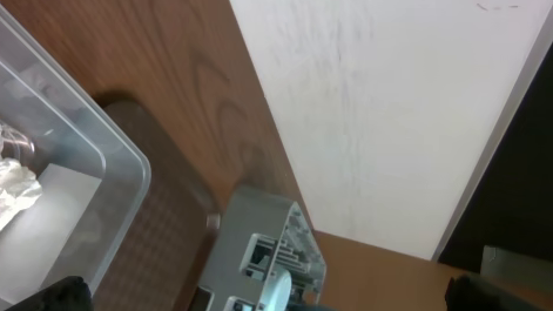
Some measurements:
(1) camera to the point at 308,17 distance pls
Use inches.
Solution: Approximately 18.9 in.
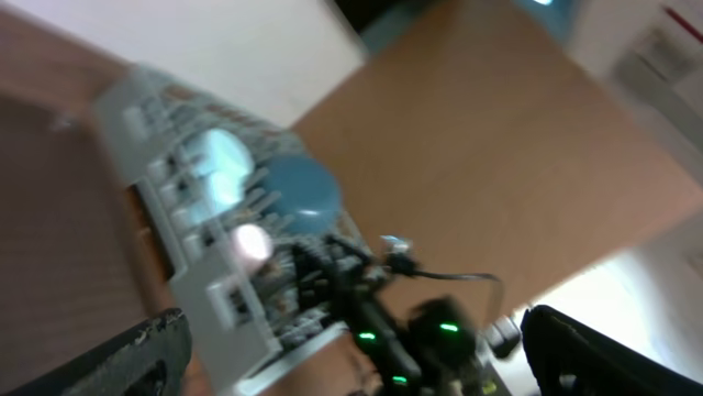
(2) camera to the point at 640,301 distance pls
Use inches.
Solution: Approximately 104.7 in.
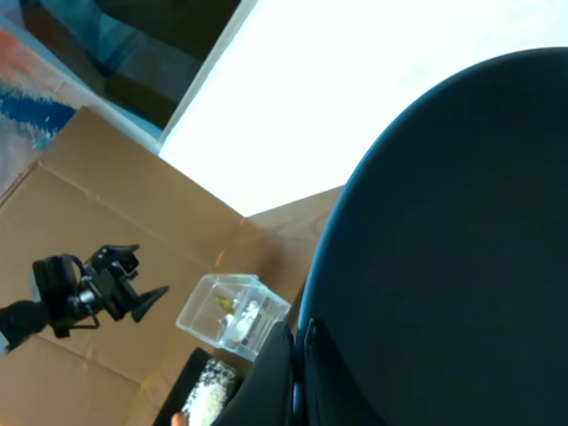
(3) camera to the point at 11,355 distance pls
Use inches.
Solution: Approximately 38.7 in.
